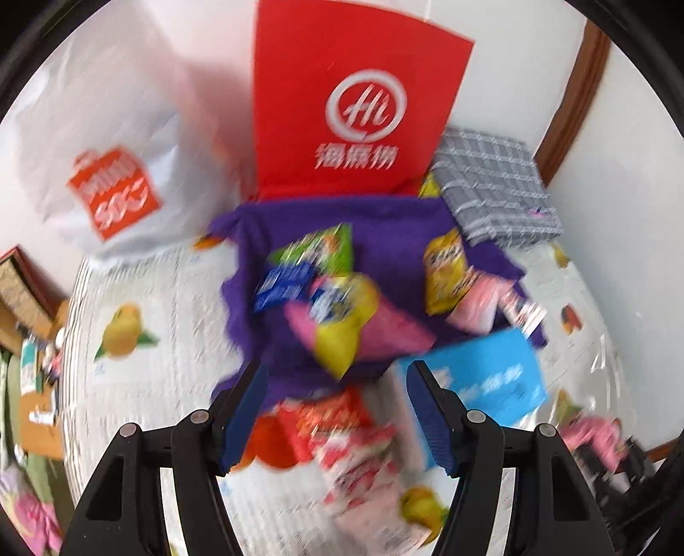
[INFO] the purple cloth at pixel (385, 230) → the red-and-white snack packet at pixel (343, 432) length: 9.8 inches
[INFO] pixel (349, 491) ↔ pixel (169, 119) distance: 13.2 inches
[INFO] range pixel (173, 188) to pixel (517, 456): 11.7 inches
